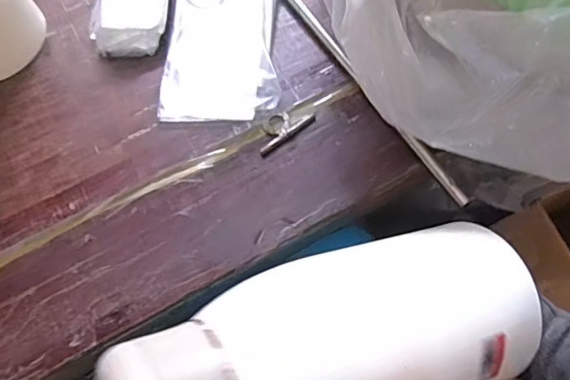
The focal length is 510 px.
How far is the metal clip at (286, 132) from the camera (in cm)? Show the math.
Endpoints: (259, 153), (315, 114)
Real size ≈ 7.3 cm
Size in pixels = √((315 − 259)² + (153 − 114)²) = 68 px
Depth = focal length × real size ÷ size in pixels = 510 × 7.3 ÷ 68 = 54.8 cm
